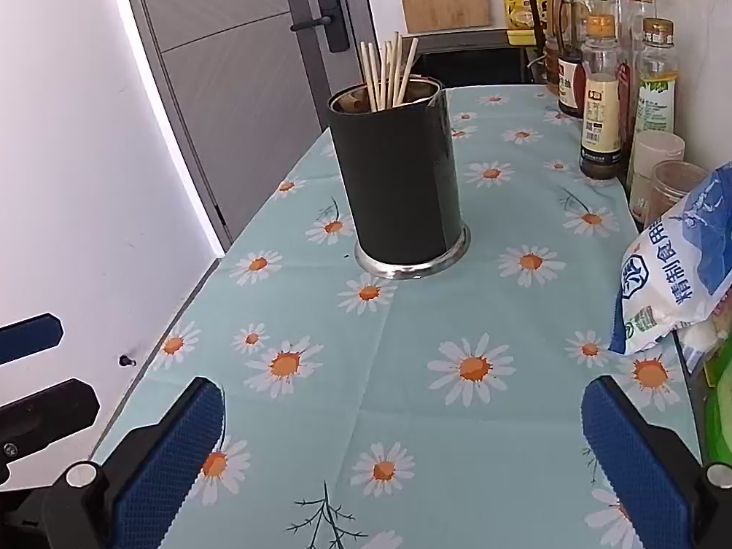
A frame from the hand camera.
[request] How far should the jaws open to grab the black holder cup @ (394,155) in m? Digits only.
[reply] 0.099
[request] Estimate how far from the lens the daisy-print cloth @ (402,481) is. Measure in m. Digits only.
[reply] 0.262
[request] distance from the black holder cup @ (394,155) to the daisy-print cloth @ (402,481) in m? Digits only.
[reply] 0.244
